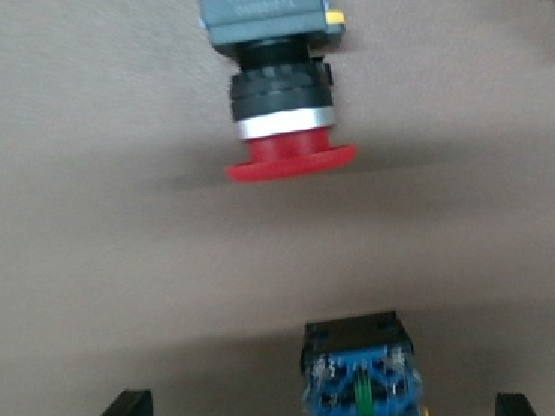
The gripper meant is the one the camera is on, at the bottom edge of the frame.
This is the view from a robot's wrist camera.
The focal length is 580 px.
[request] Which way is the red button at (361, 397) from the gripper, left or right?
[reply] right
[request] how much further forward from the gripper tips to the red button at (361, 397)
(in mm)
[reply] 11 millimeters
